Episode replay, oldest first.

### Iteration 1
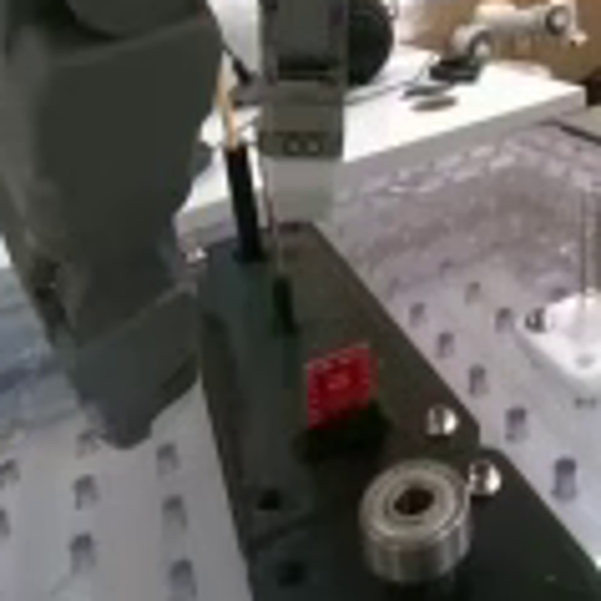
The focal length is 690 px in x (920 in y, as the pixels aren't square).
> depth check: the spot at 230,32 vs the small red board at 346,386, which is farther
spot at 230,32
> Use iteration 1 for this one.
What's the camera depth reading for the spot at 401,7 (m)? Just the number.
1.146
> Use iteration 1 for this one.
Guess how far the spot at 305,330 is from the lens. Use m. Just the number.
0.262

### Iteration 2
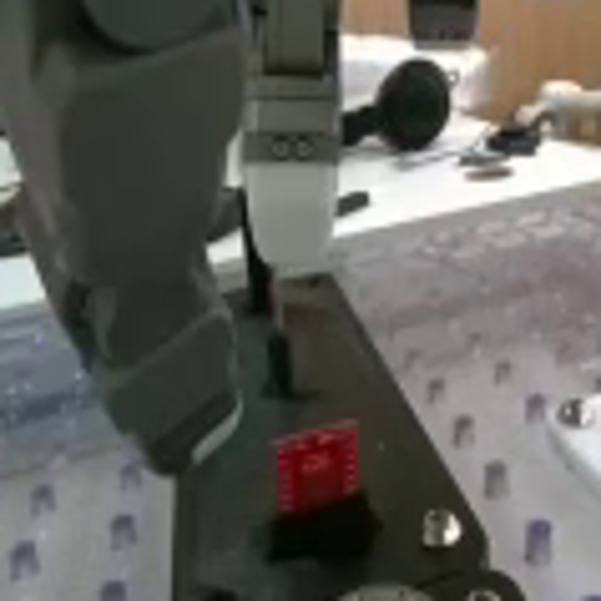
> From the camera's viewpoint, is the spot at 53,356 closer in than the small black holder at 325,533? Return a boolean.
false
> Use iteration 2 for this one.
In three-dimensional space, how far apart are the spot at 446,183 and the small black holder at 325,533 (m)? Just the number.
0.666
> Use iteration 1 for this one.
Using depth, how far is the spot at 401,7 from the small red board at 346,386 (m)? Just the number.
1.038

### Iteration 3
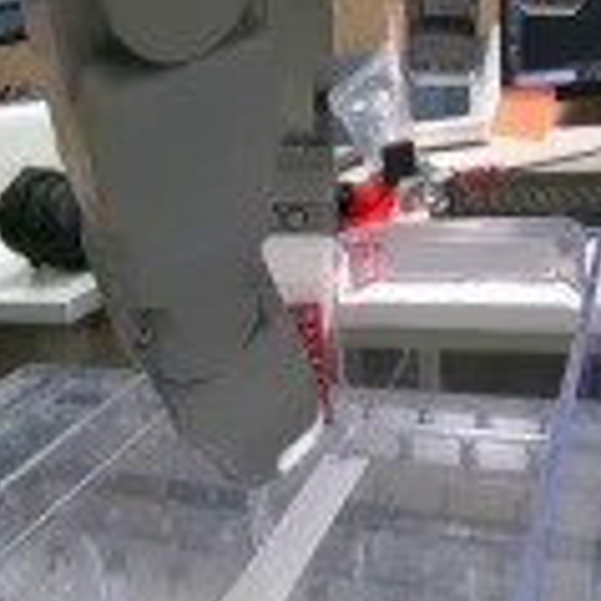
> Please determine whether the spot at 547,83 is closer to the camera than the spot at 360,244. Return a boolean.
false
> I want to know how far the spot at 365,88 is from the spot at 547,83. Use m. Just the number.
0.271
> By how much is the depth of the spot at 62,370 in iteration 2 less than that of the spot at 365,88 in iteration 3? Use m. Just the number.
0.710
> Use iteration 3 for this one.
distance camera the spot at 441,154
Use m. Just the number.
1.163
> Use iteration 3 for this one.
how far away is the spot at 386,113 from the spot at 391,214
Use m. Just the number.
0.273
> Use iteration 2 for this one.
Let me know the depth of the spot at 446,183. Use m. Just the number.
0.793
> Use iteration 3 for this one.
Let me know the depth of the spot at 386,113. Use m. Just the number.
1.072
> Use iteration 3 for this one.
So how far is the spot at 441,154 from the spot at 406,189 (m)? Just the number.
0.268
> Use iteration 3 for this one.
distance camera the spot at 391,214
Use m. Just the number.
0.840
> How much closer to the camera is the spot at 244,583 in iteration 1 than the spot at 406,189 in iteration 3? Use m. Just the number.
0.743
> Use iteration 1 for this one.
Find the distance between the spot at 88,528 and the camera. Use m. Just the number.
0.216
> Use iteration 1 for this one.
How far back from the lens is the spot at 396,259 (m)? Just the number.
0.320
